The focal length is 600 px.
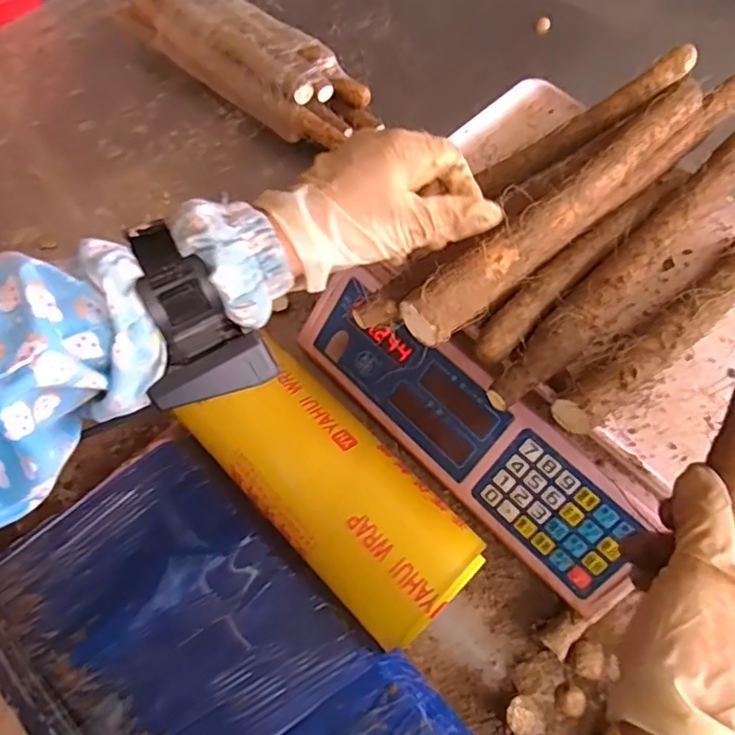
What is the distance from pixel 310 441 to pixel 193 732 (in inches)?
7.86

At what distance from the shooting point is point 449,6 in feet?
2.605

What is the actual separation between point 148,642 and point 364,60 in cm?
69.7

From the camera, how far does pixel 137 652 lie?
0.412m

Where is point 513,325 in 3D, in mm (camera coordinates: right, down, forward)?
(98, -28, 401)

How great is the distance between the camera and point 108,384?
0.305 metres

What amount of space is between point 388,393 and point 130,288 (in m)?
0.257

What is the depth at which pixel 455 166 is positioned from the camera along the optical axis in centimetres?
37.0

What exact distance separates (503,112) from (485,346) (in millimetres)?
253

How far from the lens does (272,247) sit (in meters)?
0.310

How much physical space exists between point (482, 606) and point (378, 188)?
13.00 inches

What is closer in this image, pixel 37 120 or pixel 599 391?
pixel 599 391

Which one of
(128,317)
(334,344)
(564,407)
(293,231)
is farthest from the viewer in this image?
(334,344)

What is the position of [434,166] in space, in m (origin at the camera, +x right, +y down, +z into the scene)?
(0.039, -0.117, 0.349)

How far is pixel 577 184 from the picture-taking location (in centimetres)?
41.8

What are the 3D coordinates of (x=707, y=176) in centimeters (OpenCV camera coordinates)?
(25.9, -14.5, 45.6)

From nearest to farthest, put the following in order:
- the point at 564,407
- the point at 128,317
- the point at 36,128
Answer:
the point at 128,317 < the point at 564,407 < the point at 36,128

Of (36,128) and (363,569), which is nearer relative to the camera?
(363,569)

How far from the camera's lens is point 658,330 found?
40.0cm

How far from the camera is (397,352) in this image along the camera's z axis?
49.9 centimetres

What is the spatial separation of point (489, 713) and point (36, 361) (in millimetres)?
389

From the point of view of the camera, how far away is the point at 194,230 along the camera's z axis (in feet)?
0.979

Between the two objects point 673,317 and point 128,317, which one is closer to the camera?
point 128,317
